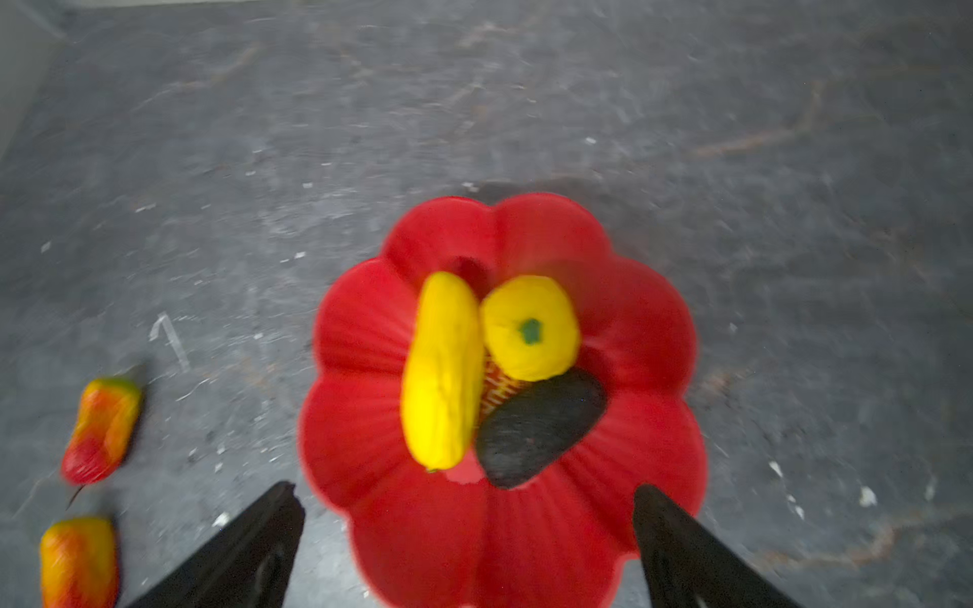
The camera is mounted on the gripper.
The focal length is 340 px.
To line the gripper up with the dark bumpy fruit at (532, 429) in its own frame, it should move 0.038 meters right and 0.066 meters down.
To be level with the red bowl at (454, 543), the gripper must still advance 0.066 meters.
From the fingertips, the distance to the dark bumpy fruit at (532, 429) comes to 0.114 meters.
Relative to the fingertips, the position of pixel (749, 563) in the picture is lower.
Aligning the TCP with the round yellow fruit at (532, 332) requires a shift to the right.
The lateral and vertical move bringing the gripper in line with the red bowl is 0.009 meters left and 0.135 meters down.
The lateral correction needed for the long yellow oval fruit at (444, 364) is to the left.
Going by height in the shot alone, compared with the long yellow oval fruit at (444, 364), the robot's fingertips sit lower.
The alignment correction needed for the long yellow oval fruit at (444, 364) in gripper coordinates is 0.015 meters left and 0.041 meters down.
